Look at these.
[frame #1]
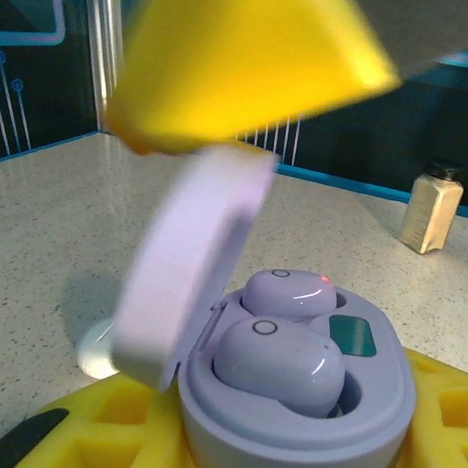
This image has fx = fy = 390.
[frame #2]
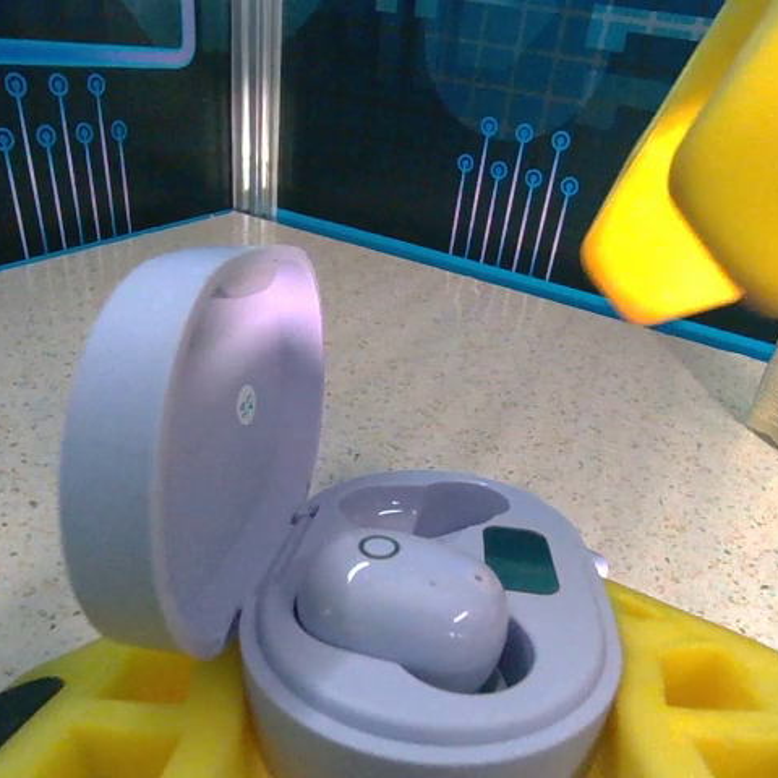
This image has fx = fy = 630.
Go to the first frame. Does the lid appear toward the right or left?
Right.
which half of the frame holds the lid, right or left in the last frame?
Left.
